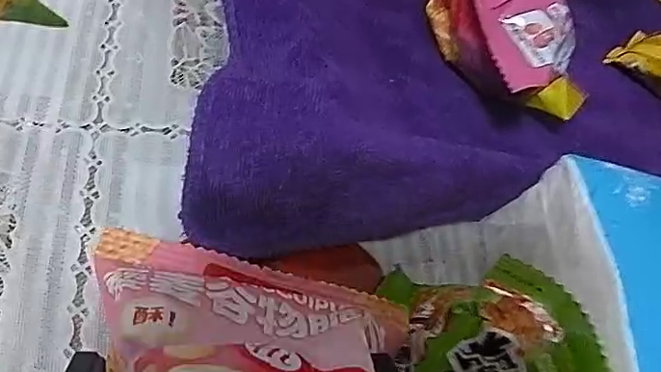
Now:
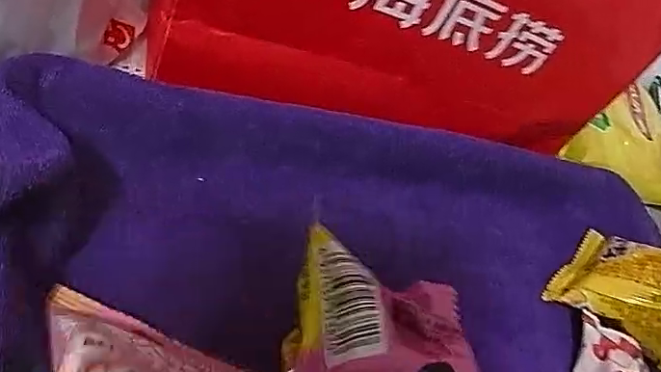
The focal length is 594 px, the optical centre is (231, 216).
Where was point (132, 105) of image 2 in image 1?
out of view
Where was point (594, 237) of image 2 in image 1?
[640, 35]
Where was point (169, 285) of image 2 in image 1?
out of view
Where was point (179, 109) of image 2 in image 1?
out of view
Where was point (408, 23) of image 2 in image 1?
out of view
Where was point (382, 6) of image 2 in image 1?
out of view
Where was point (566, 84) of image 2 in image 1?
out of view
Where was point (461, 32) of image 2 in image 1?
out of view
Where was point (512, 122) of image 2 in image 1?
out of view
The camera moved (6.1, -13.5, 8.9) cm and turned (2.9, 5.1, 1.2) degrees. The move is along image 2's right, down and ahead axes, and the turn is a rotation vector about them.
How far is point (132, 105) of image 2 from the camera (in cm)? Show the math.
In image 1: out of view, so can't triangulate
Depth ≈ 20.7 cm
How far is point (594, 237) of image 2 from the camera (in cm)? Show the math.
In image 1: (640, 35)
Lens distortion: too large to triangulate
Depth ≈ 28.8 cm
